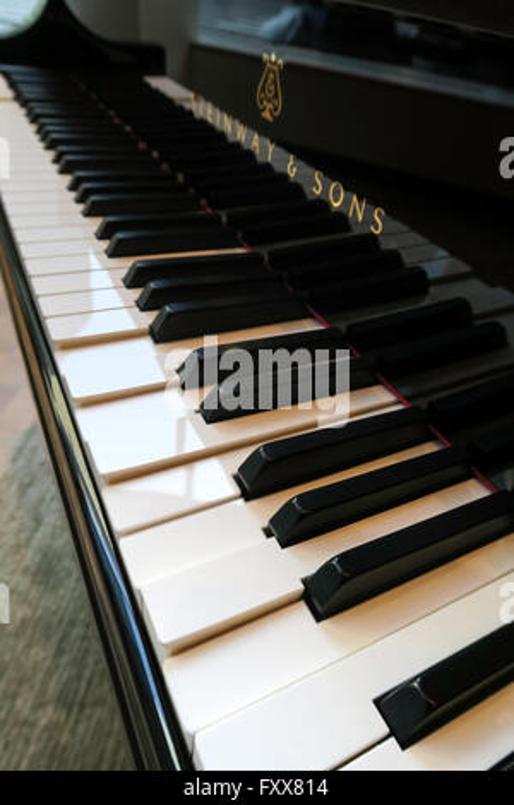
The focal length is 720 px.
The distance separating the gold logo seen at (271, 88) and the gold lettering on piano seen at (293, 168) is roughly 5cm.
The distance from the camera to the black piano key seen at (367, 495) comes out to 30cm.
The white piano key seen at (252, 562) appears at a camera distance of 28cm.
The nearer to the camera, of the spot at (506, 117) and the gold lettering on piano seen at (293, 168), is the spot at (506, 117).
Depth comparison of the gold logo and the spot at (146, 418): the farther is the gold logo.
